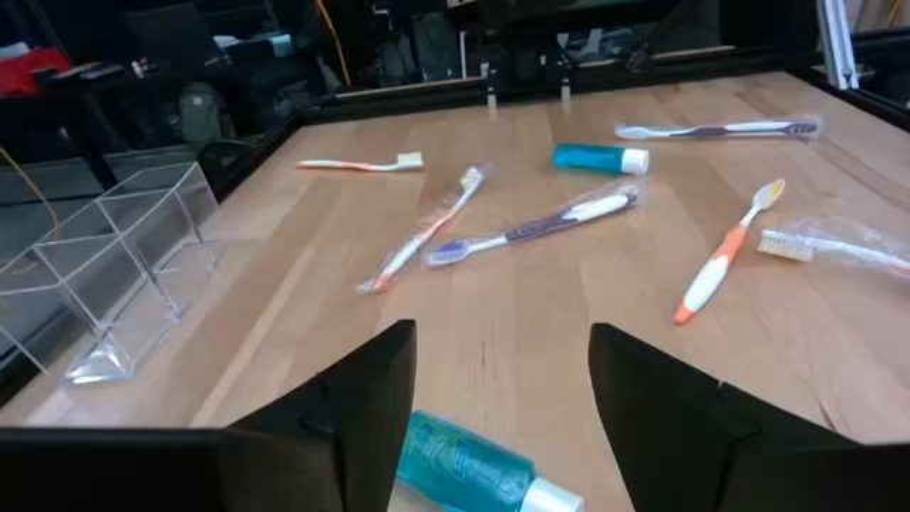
Question: Tell me the gap between the fingertips and the blue bottle at x=457, y=467. Give it in centimetres. Roughly is fine. Leave out the unit.
Answer: 12

Question: from the fingertips, is the toothbrush at x=457, y=249 under 10 centimeters away
Answer: Nope.

